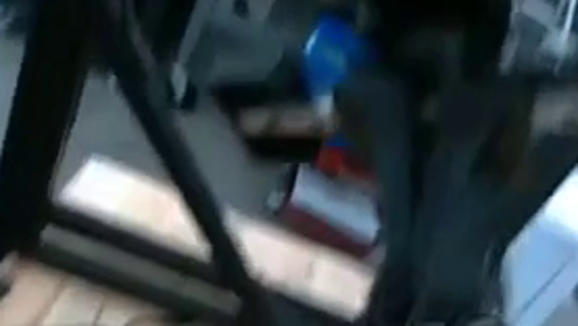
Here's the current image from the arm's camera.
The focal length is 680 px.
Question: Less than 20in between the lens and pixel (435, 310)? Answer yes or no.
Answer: yes

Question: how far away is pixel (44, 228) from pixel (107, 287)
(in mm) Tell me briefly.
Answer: The estimated distance from pixel (44, 228) to pixel (107, 287) is 76mm.

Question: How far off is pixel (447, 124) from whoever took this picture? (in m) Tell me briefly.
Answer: Pixel (447, 124) sits 0.226m from the camera.

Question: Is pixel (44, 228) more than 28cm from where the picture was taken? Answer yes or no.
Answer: yes

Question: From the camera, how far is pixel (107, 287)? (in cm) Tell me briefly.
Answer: The distance from the camera to pixel (107, 287) is 59.4cm.

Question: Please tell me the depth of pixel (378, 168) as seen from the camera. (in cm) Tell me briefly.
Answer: The z-distance from the camera to pixel (378, 168) is 23.5cm.

